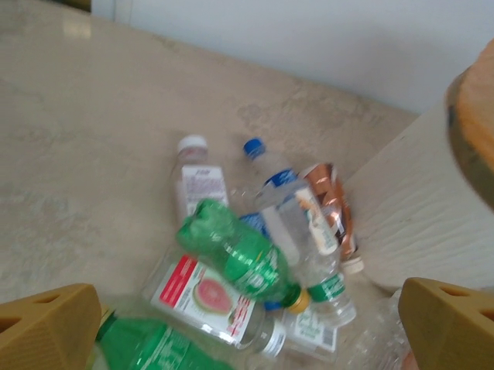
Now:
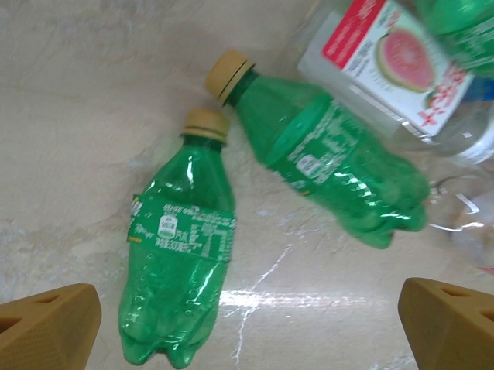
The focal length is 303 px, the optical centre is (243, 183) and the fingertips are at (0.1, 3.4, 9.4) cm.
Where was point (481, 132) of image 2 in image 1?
[271, 332]
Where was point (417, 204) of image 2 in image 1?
out of view
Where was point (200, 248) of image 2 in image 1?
out of view
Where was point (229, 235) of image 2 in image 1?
out of view
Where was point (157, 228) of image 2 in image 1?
out of view
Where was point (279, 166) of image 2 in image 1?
out of view
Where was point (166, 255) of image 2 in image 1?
out of view
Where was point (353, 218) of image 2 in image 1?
out of view
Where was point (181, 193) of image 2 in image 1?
out of view
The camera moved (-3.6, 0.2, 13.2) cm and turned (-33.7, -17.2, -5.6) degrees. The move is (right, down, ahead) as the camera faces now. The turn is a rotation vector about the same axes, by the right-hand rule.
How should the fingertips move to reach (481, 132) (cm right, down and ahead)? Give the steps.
Match in image 1: (271, 332)
Lens distortion: small
With the camera's turn undone = (271, 332) rotated by (33.7, 17.2, 5.6) degrees = (357, 152)
Parallax in x = 357 - 481 = -124 px
Pixels from centre = 357 - 243 = 114 px
Depth = (focal length * move right - pixels from centre * move ahead) / parallax = (303 * (-3.6) - 114 * 13.2) / (-124) = (-1090.8 - 1504.8) / (-124) = -2595.6 / (-124) = 20.9 cm
Right of the camera ≈ 16.7 cm
Down from the camera ≈ -3.6 cm
From the fingertips = (right, down, depth) - fingertips = (16.7, -3.6, 20.9) - (0.1, 3.4, 9.4) = (16.6, -7.0, 11.5) cm
Between the fingers? no
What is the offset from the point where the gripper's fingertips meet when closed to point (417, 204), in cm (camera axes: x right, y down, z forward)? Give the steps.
Match in image 1: out of view, so can't triangulate
Depth by eye ≈ 18.6 cm
Right of the camera = (x - centre x) * depth / focal length = (417 - 243) * 18.6 / 303 = 10.7 cm
Down from the camera = (y - centre y) * depth / focal length = (204 - 183) * 18.6 / 303 = 1.3 cm
From the fingertips = (right, down, depth) - fingertips = (10.7, 1.3, 18.6) - (0.1, 3.4, 9.4) = (10.6, -2.1, 9.2) cm
Between the fingers? no
